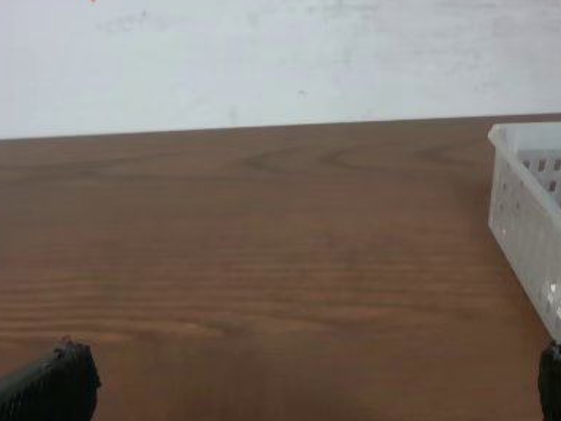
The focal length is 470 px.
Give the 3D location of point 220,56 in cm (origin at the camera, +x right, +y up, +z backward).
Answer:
(-7.0, 18.3, -56.4)

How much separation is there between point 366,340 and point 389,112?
369 millimetres

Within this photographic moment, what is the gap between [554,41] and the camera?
1.788 ft

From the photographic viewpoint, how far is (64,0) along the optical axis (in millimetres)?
533

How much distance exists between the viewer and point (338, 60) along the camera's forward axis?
1.845ft

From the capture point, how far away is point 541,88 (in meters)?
0.577

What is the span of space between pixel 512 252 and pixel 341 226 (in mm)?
142

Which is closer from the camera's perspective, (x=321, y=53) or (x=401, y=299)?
(x=401, y=299)

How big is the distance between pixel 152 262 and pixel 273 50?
29.9 cm

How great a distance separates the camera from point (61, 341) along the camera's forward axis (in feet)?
1.078

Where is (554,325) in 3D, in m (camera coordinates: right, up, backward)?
(0.177, -0.074, -0.293)

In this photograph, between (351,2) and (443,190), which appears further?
(351,2)

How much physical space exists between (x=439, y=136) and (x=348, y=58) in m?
0.144

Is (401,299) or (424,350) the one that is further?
(401,299)

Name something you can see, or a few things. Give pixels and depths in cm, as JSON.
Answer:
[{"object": "white wall", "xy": [279, 26], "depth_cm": 54.2}]

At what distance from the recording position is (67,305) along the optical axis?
35.9 cm

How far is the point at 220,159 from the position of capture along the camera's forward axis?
1.788ft

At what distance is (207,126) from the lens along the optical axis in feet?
2.014
